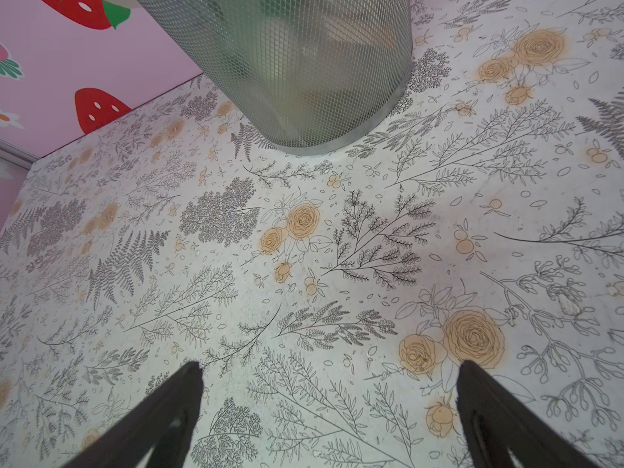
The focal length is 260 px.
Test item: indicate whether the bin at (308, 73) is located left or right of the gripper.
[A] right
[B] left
B
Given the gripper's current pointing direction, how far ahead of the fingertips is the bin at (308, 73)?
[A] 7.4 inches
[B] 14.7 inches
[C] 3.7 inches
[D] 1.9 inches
A
